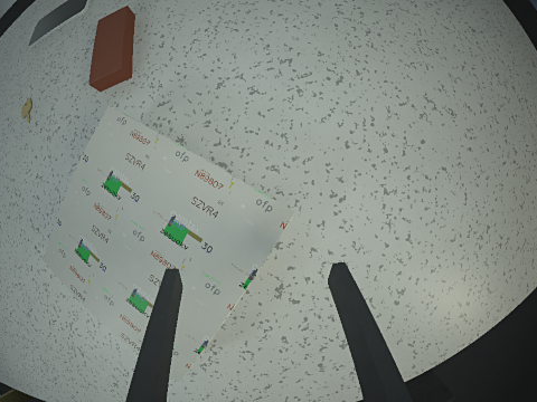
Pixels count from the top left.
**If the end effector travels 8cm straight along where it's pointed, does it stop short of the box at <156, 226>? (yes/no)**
No

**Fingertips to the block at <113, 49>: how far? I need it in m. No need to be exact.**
0.27m

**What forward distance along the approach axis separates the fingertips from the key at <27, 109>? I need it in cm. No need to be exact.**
22cm

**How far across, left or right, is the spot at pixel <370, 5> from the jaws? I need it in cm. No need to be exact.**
Right: 14cm

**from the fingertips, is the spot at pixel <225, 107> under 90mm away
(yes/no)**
No

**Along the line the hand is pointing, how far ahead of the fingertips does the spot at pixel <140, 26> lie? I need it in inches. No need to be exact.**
9in

